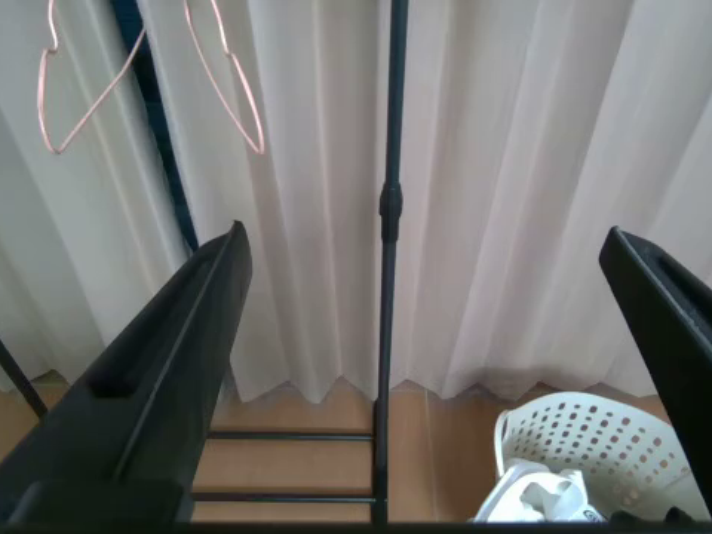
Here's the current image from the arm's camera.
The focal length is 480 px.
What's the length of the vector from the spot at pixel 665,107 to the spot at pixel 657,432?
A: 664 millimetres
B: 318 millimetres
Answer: A
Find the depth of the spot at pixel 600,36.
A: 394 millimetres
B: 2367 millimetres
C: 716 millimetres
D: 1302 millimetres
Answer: C
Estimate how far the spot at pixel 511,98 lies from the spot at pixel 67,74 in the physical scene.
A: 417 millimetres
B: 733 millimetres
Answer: B
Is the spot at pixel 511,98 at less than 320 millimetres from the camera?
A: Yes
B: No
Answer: B
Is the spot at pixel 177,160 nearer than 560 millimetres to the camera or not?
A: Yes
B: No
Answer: B
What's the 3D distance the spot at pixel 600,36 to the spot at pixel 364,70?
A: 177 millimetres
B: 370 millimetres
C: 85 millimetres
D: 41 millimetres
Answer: B
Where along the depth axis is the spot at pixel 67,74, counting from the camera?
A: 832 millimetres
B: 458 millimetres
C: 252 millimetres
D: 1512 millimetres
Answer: A
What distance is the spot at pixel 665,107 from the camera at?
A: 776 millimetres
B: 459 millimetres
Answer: A
